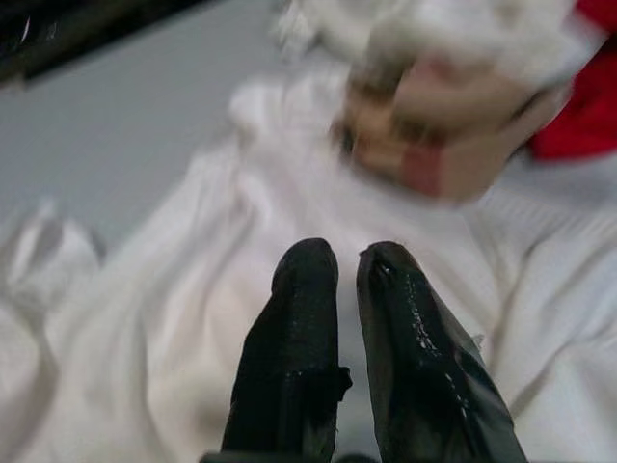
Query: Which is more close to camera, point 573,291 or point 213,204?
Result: Point 573,291.
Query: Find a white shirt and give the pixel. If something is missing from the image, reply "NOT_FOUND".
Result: 174,309
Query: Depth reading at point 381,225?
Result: 19.4 centimetres.
